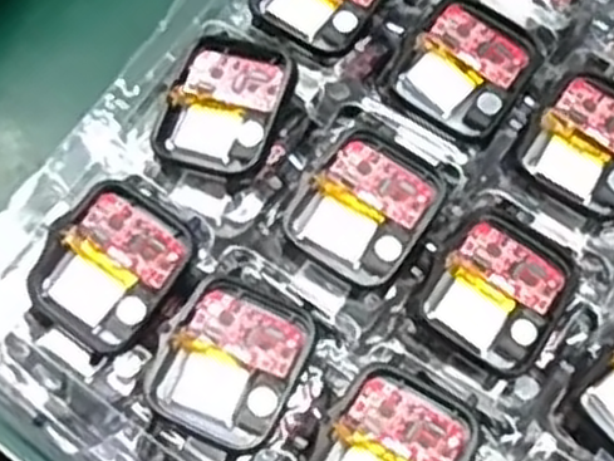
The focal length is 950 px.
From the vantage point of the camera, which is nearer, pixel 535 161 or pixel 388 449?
pixel 388 449

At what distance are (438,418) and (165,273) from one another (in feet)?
0.282

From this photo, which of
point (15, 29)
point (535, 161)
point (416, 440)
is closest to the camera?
point (416, 440)

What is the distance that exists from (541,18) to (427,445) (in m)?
0.146

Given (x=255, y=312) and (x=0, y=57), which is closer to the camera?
(x=255, y=312)

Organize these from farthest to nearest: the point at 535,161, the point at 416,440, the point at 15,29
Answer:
the point at 15,29 > the point at 535,161 > the point at 416,440

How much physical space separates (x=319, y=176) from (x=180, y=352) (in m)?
0.065

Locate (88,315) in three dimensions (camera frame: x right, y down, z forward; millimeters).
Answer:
(-62, 24, 270)

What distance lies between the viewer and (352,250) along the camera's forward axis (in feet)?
0.897

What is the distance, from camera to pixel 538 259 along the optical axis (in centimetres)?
27.2

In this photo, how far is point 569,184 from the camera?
279mm

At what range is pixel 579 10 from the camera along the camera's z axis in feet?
1.002

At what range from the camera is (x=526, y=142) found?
11.10 inches

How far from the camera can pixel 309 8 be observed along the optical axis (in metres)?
0.301

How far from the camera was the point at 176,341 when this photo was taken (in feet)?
0.851

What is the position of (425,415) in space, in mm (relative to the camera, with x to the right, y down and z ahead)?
(31, 49, 250)

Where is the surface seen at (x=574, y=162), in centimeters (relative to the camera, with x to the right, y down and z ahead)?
(8.0, -2.0, 28.1)

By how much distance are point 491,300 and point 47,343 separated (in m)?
0.128

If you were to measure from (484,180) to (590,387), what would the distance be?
68 mm

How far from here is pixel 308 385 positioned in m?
0.266

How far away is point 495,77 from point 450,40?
0.059ft

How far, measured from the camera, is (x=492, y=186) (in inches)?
11.05
